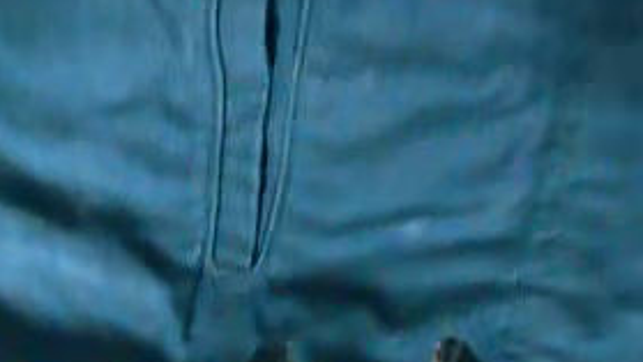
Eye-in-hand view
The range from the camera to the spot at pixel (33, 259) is 25 centimetres.
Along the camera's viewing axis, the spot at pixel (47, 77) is 22 centimetres out.
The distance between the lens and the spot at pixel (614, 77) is 15 centimetres.
